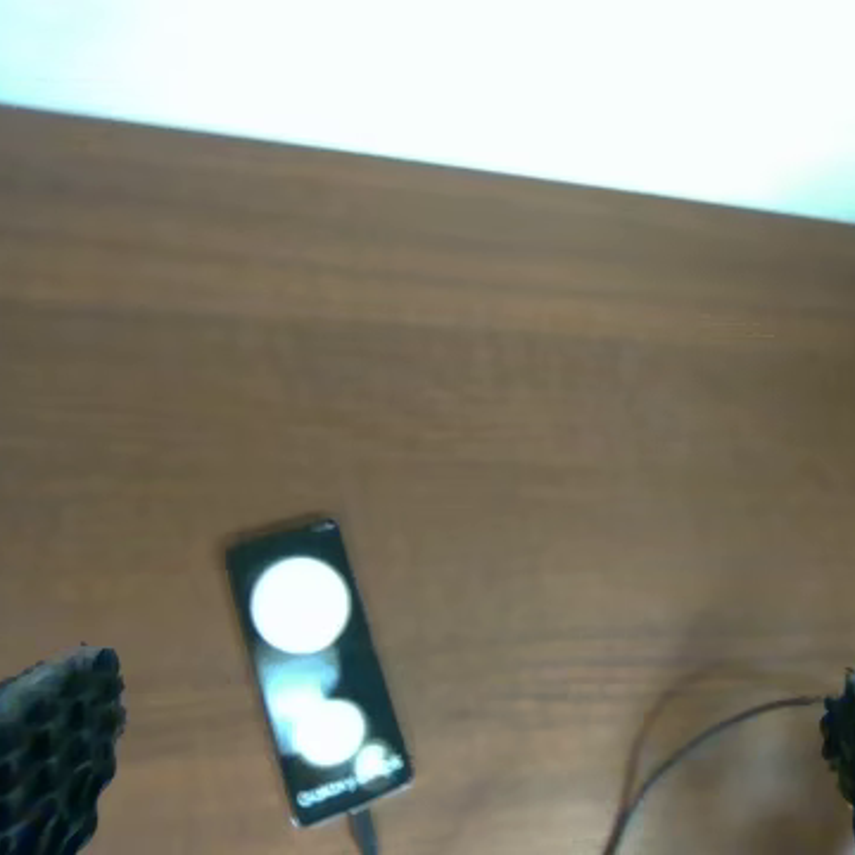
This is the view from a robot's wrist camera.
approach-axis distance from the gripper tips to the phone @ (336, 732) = 250 millimeters
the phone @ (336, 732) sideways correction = 90 millimeters left
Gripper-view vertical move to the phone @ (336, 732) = down
